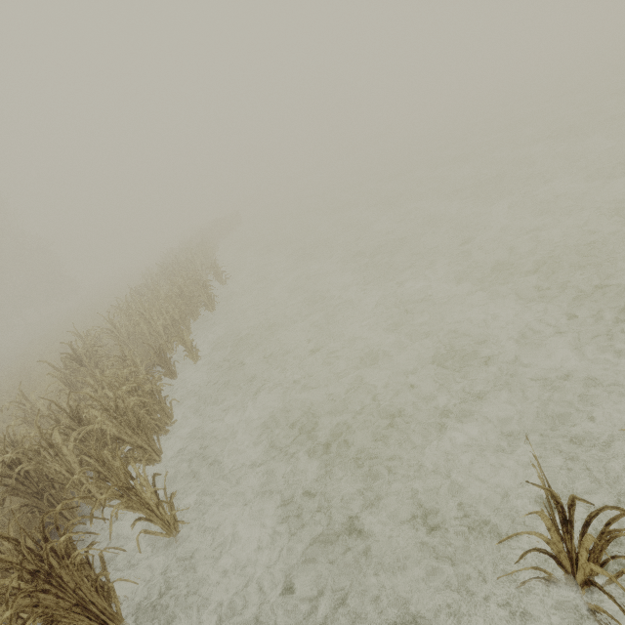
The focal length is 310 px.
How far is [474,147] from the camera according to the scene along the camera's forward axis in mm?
19797

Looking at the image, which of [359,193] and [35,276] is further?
[35,276]

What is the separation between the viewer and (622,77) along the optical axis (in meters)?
18.7

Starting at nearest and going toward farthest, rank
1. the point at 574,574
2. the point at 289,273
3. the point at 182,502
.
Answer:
1. the point at 574,574
2. the point at 182,502
3. the point at 289,273

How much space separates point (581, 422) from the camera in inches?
151

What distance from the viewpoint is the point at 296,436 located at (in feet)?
18.0

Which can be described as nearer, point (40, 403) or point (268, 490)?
point (268, 490)

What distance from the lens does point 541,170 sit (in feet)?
38.7

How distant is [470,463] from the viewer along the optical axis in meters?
3.99

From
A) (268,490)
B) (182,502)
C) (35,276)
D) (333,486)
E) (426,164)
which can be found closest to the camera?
(333,486)

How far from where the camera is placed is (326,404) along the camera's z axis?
5.93 meters

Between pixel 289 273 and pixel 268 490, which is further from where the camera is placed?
pixel 289 273

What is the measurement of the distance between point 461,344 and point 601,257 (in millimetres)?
3440

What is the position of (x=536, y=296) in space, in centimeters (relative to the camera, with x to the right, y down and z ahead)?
(436, -31, 608)

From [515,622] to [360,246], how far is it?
11959mm

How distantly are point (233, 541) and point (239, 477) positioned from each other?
1.00 m

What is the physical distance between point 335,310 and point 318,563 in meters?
6.43

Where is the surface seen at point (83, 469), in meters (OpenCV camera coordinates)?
(-3.22, 2.20, 4.39)

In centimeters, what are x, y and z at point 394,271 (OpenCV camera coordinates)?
(255, -127, 978)

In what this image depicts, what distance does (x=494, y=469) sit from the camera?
381 centimetres

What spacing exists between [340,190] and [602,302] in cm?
2569

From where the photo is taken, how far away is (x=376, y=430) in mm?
5023

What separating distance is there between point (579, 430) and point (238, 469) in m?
4.87
